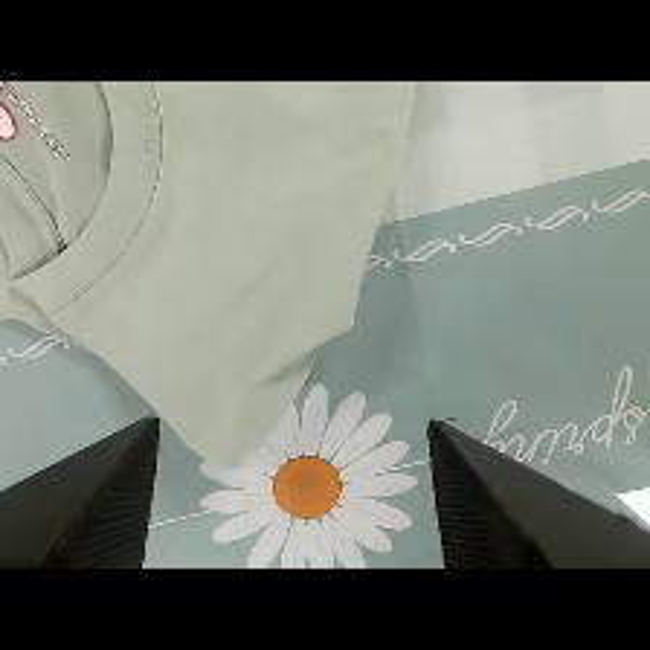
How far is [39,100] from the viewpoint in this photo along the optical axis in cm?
34.4

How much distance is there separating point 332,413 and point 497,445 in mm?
95

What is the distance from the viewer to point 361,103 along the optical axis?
1.141 feet

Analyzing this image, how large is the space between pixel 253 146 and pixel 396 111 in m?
0.073

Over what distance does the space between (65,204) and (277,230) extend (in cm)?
10.9

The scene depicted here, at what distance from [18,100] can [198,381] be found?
168 mm

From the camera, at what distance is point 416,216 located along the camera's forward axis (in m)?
0.362

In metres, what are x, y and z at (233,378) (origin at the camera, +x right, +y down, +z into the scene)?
(-0.038, 0.023, 0.379)

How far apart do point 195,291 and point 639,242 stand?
0.773ft

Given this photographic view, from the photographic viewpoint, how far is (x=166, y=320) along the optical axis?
14.63 inches

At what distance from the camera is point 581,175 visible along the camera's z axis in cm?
36.0

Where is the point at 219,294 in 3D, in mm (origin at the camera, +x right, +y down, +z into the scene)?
(-44, -22, 369)

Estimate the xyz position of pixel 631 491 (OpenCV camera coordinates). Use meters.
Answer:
(0.187, 0.089, 0.398)

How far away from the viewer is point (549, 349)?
0.380 m

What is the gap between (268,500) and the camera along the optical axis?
15.56 inches

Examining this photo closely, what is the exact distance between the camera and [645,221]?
365 millimetres

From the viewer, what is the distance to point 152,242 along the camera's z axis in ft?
1.185

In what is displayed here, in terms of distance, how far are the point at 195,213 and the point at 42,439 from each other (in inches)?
6.02
